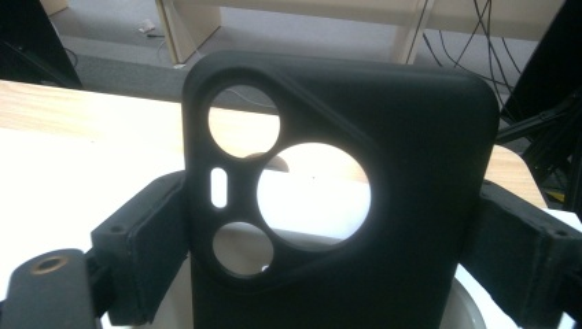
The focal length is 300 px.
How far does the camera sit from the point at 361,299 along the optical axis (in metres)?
0.09

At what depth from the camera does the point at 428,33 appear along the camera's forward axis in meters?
1.73

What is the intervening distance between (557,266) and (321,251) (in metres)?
0.05

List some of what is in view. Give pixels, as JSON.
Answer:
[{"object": "black phone case", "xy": [343, 199]}]

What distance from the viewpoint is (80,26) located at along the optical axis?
188.1 centimetres

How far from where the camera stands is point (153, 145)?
287 millimetres

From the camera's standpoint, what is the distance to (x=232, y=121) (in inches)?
12.35

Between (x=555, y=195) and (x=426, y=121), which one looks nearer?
(x=426, y=121)

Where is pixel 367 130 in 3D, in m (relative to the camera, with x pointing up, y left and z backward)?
(0.008, -0.018, -0.071)

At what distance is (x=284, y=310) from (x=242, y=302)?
0.042 feet

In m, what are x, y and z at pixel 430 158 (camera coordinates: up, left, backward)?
(0.002, -0.034, -0.073)

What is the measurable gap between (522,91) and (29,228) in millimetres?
1359

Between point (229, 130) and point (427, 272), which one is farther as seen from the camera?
point (229, 130)

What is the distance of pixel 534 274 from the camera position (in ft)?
0.20

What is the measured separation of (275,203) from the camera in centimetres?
22.2

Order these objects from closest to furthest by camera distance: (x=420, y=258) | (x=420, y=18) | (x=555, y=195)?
(x=420, y=258)
(x=555, y=195)
(x=420, y=18)

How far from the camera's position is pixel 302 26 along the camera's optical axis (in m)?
2.00

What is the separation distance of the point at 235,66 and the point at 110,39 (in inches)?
85.76
